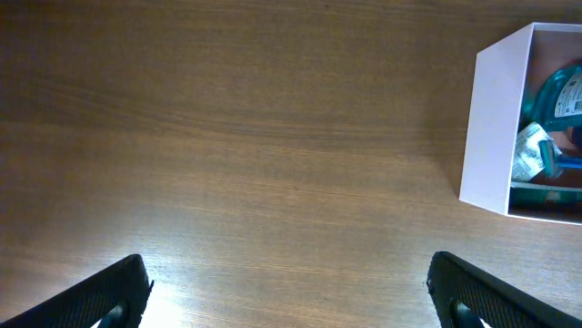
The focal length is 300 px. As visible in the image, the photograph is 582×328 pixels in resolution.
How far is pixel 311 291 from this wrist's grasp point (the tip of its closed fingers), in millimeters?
340

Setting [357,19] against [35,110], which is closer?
[357,19]

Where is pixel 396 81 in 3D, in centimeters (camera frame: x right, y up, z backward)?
(13.6, 10.9, -38.4)

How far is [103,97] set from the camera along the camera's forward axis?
41.3 cm

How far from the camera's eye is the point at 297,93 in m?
0.393

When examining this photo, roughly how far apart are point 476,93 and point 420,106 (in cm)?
6.8

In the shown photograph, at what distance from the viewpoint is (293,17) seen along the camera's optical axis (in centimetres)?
38.9

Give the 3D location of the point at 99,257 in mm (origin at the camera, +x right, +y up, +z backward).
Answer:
(-279, -134, -423)

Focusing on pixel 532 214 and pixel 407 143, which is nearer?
pixel 532 214

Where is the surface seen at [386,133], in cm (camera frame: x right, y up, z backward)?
(12.4, 4.1, -38.8)

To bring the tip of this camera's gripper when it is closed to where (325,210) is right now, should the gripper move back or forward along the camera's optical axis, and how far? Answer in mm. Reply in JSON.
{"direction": "forward", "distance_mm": 303}

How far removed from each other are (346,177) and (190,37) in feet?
0.928

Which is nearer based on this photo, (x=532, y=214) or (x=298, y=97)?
(x=532, y=214)

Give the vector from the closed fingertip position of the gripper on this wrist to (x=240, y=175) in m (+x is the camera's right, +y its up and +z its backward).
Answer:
(-0.070, 0.019, -0.309)

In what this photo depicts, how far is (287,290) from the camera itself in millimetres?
406

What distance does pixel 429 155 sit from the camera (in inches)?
15.17

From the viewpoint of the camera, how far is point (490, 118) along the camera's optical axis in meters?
0.331

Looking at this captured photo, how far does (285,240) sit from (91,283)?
13.47 inches

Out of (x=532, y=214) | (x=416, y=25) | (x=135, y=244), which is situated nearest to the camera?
(x=532, y=214)

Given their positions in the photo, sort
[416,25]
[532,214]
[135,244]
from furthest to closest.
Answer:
[135,244], [416,25], [532,214]

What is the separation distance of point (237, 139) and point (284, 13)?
179 mm

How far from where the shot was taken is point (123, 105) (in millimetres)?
411

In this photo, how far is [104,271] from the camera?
0.258ft

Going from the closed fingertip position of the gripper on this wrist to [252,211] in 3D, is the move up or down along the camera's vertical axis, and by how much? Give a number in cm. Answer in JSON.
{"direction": "down", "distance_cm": 3.0}

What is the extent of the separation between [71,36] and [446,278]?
0.528 meters

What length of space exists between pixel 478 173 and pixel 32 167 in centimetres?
60.2

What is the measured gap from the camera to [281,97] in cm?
39.5
